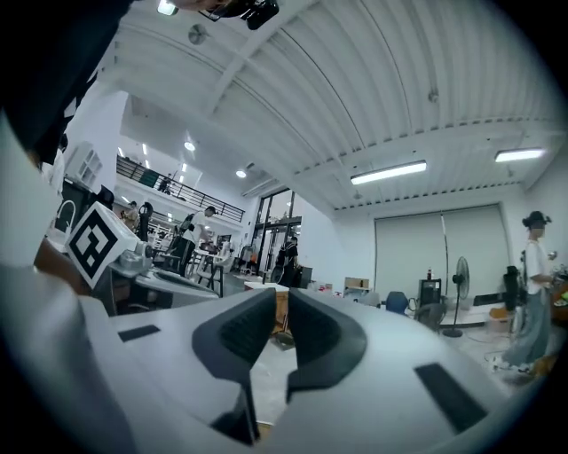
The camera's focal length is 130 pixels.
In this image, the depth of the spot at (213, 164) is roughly 20.3 ft.
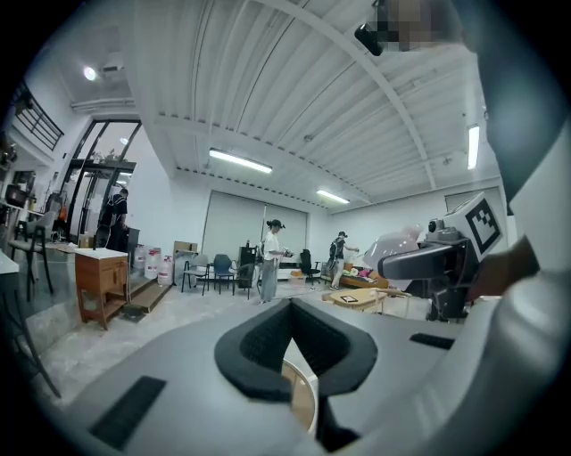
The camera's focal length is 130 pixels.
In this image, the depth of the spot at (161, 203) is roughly 9.0 ft.
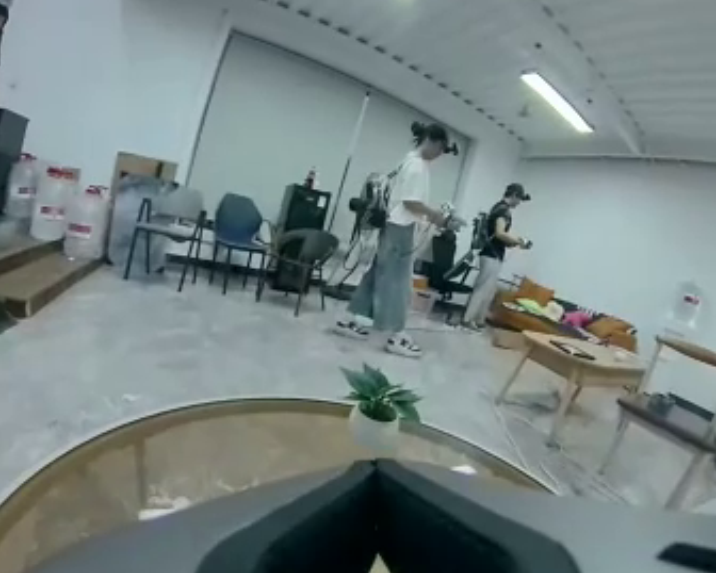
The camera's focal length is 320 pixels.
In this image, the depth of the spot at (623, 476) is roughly 3.7 ft.
